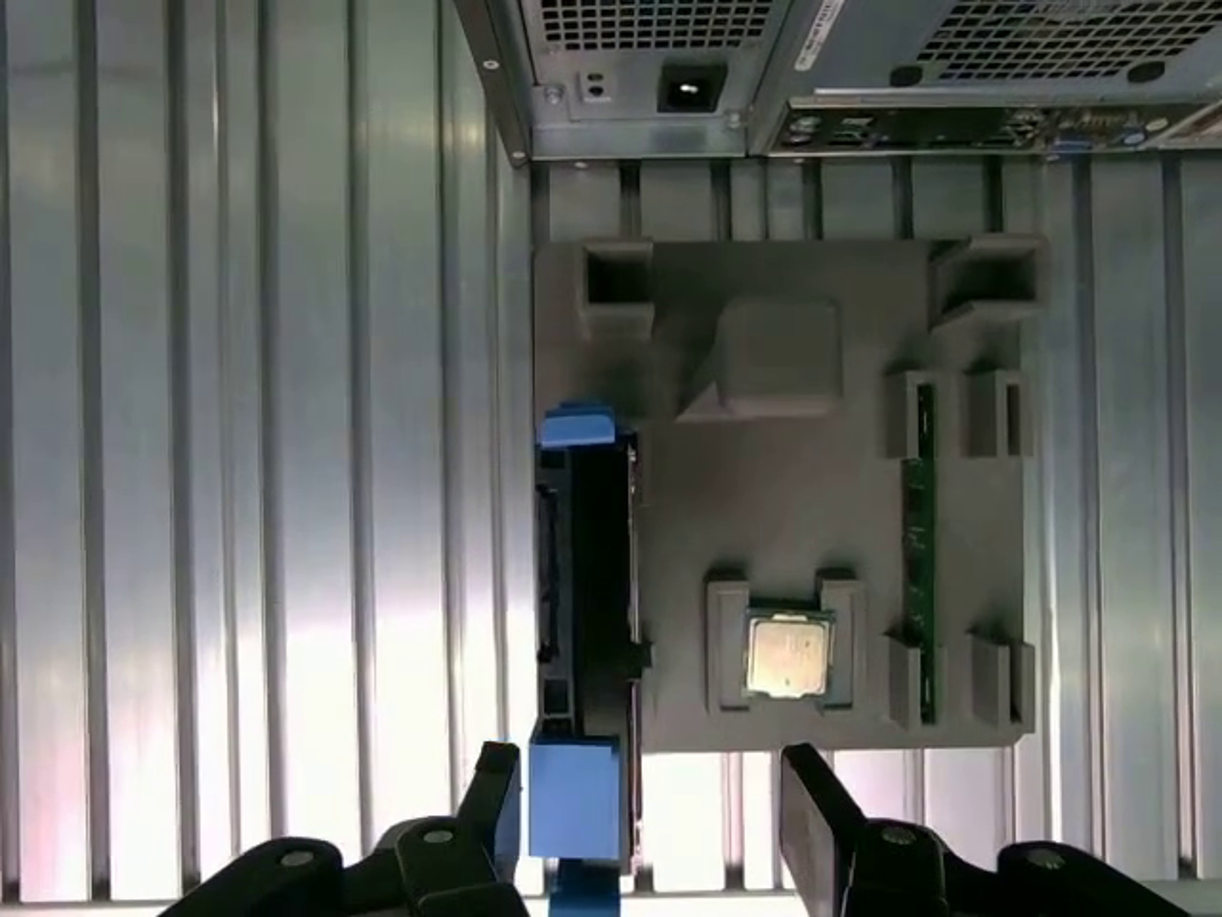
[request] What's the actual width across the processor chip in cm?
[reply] Approximately 3.3cm.
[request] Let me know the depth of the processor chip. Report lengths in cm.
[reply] Approximately 30.9cm.
